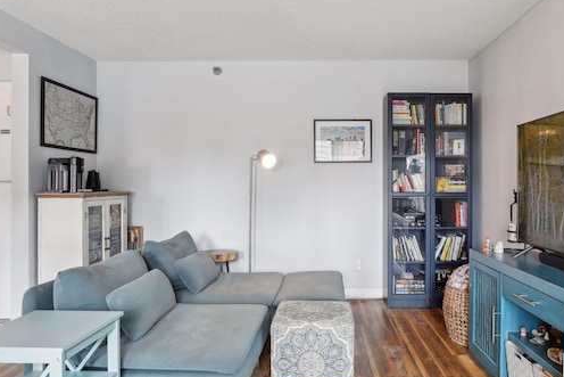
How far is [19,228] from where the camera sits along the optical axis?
3.09m

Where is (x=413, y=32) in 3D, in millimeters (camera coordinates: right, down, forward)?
(1188, -1400, 2909)

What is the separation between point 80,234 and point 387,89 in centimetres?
331

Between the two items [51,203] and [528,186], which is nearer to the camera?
[528,186]

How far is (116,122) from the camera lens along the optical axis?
3.98 m

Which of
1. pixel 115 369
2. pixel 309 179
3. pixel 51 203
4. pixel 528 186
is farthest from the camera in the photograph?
pixel 309 179

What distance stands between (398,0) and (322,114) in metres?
1.49

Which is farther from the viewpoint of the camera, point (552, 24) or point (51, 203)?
point (51, 203)

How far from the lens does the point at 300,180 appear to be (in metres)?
3.76

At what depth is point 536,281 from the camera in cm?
160

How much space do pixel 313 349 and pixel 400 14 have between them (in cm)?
253

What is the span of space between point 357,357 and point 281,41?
2.82m

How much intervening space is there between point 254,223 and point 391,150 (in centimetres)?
170

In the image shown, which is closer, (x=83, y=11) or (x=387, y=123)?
(x=83, y=11)

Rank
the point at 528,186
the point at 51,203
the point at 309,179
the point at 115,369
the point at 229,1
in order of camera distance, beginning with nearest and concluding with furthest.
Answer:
the point at 115,369 → the point at 528,186 → the point at 229,1 → the point at 51,203 → the point at 309,179

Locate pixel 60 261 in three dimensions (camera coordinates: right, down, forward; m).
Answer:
(-1.89, 0.63, 3.09)

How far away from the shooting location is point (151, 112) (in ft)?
12.9

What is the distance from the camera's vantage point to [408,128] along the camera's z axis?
11.1 ft

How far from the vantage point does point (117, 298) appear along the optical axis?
1894 millimetres

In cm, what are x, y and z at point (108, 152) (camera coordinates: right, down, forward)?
(-193, -41, 399)

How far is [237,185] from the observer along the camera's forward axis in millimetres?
3826

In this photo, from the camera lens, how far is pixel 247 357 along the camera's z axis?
1.84m

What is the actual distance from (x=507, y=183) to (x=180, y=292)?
2900mm
